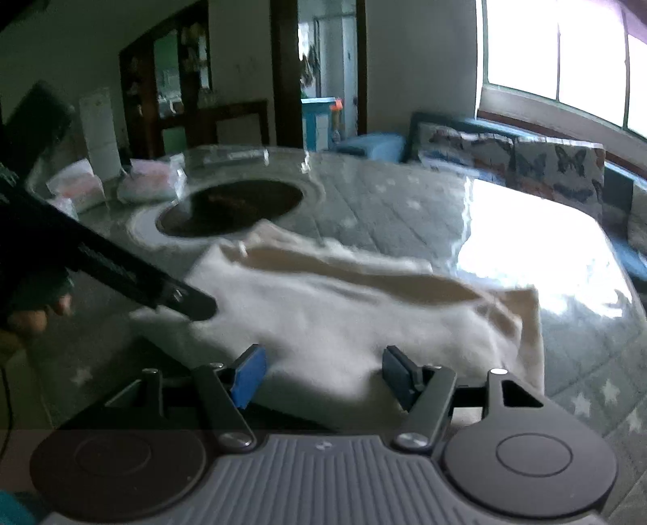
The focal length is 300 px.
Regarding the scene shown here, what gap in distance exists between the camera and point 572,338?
19.0cm

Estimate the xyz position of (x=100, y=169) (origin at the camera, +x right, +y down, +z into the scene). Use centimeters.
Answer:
(-311.6, -154.0, 314.3)

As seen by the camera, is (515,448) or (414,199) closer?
(515,448)

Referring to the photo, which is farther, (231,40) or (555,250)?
(231,40)

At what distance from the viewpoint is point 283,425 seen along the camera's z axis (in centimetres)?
15.6

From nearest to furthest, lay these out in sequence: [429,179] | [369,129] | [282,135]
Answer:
[429,179] < [369,129] < [282,135]

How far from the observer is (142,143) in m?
3.647

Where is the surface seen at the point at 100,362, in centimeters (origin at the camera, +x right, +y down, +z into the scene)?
(-17.8, 6.6, 18.6)

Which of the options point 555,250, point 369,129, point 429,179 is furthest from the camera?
point 369,129

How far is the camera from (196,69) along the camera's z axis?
2.574 meters

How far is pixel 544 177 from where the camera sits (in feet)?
4.213

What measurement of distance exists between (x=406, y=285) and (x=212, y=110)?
113.47 inches

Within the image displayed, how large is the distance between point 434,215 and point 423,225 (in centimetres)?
4.0

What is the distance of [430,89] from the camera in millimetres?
1607

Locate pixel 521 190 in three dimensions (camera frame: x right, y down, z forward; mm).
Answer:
(1121, -503, 1385)

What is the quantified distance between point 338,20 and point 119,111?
3522 millimetres

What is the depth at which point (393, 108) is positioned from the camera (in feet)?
5.944

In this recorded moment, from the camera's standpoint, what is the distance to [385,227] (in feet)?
1.152

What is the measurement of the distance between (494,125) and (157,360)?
204.4 cm

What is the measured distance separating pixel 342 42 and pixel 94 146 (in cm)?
372.2

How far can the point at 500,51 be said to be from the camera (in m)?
1.621

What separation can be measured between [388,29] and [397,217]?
2.005 meters

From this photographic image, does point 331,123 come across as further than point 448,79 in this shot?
Yes
